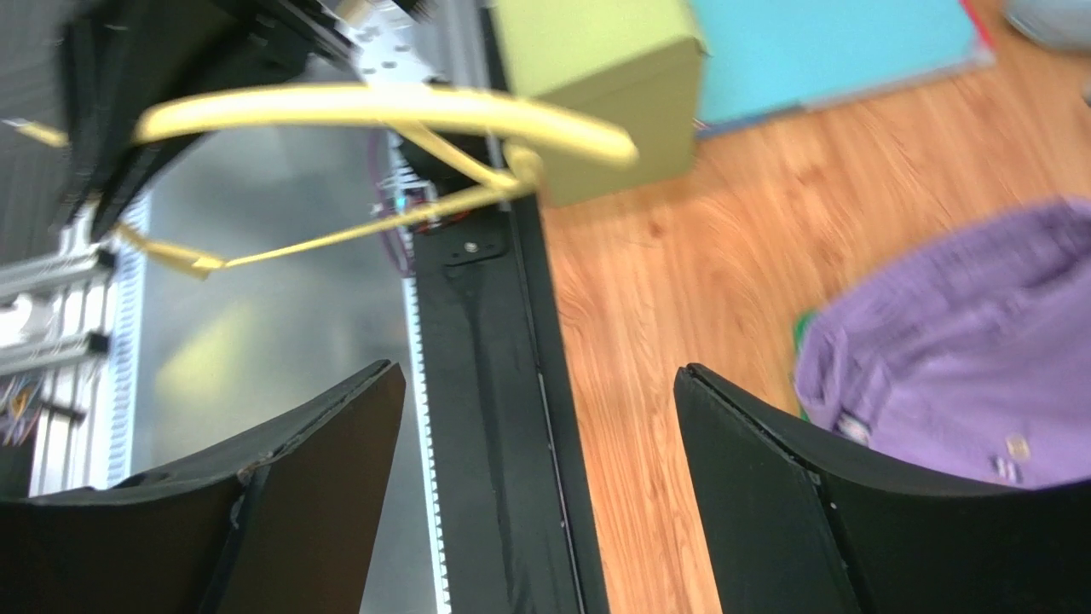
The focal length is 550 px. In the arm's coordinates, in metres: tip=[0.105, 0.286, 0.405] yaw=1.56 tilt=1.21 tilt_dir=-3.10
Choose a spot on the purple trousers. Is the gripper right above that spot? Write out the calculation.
Purple trousers: at (944, 363)
Going straight down, the gripper lands at: (602, 455)
Offset right in the image ≈ 0.261 m
Offset up in the image ≈ 0.056 m
Image right, in the arm's axes = (cos(yaw), sin(yaw)) = (cos(1.56), sin(1.56)) = (0.011, 1.000)
Image up, in the arm's axes = (-sin(yaw), cos(yaw)) = (-1.000, 0.011)
Move = offset right × image right + offset up × image up = 0.261 × (0.011, 1.000) + 0.056 × (-1.000, 0.011) = (-0.053, 0.262) m
Target = tip + move = (0.105, 0.286) + (-0.053, 0.262) = (0.052, 0.548) m
Length of the move = √((-0.053)² + 0.262²) = 0.267 m
Lined up (within 0.02 m)? 0.267 ≥ 0.02, so no
